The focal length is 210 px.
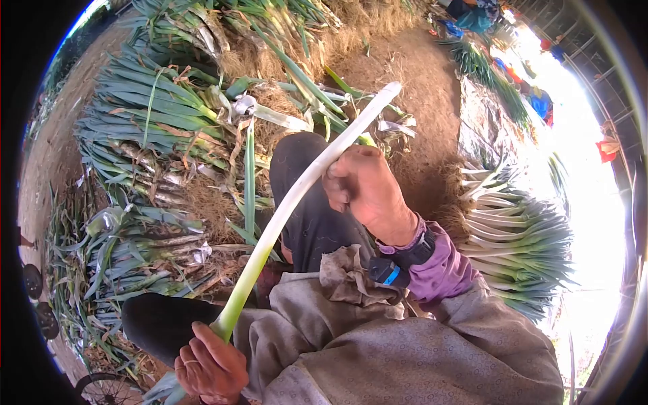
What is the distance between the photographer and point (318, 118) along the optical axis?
764 mm

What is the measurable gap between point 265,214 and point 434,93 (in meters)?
1.21

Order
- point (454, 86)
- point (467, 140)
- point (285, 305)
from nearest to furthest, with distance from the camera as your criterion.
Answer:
point (285, 305) → point (467, 140) → point (454, 86)

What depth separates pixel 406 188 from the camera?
0.87 meters

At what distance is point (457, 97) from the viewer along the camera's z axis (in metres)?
1.16

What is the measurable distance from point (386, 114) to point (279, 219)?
2.934 feet

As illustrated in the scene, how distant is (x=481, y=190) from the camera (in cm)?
80.9

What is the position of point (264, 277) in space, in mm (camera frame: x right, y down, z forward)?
(-158, 156, 440)

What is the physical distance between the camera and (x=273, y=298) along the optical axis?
0.37 metres

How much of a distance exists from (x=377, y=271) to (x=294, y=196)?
13.2cm

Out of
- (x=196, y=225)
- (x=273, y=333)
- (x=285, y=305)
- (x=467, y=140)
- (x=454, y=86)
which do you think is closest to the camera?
(x=273, y=333)

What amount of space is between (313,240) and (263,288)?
19.5cm

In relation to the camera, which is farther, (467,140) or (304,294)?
(467,140)

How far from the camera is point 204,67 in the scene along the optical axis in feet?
1.70

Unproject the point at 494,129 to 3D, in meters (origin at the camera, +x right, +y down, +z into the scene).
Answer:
(1.252, -0.616, 1.167)

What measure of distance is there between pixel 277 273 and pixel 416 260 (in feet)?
1.05

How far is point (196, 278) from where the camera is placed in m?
0.58

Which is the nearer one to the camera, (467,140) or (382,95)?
(382,95)

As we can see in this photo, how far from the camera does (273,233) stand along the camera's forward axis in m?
0.20

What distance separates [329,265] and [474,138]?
129.2 centimetres

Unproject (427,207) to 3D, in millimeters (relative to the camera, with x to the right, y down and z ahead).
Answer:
(433, -8, 889)

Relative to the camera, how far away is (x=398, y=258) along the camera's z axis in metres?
0.25

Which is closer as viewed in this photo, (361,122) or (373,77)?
(361,122)
